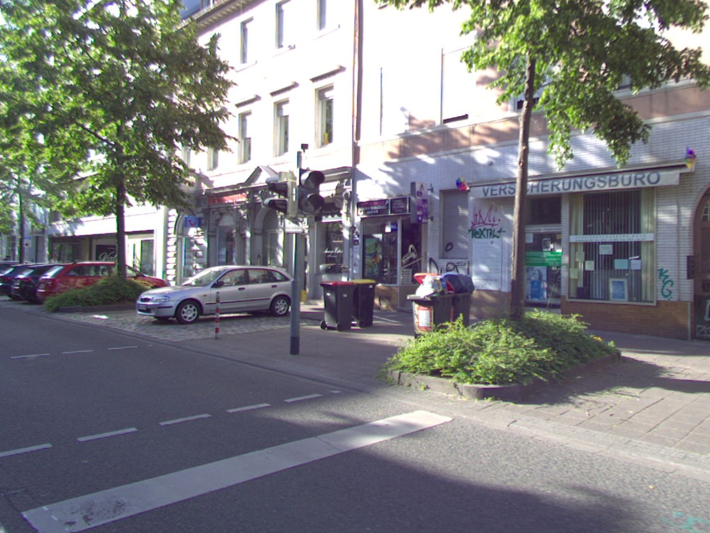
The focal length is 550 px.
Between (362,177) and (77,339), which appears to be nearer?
(77,339)

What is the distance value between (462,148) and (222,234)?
46.0 feet

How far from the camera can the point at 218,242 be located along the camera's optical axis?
82.7ft

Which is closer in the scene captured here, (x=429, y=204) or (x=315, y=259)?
(x=429, y=204)

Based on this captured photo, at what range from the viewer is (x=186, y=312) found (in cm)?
1387

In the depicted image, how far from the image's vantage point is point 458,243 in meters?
15.0

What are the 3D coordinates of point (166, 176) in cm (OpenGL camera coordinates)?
(-586, 275, -1784)

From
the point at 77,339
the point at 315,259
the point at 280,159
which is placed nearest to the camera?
the point at 77,339

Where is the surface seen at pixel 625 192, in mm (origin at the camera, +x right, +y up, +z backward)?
(6044, 1606, -11645)

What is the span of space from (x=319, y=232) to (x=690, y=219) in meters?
12.5

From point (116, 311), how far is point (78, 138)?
5.66 m

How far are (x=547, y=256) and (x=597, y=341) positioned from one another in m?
5.21

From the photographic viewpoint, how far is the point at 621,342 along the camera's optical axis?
34.4 ft

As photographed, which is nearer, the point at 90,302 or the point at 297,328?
the point at 297,328

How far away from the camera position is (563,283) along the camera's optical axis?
1241 centimetres

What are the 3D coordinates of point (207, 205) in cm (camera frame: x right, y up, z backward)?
(-639, 262, -2484)

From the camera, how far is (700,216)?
414 inches

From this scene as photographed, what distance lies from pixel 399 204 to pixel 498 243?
3.55 metres

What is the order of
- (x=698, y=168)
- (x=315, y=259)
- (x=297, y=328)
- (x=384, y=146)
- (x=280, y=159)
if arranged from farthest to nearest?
1. (x=280, y=159)
2. (x=315, y=259)
3. (x=384, y=146)
4. (x=297, y=328)
5. (x=698, y=168)

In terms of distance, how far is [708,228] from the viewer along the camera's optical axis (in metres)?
10.4

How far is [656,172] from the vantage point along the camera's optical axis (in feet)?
34.9

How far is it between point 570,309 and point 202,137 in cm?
1098

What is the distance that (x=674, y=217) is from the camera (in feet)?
34.8
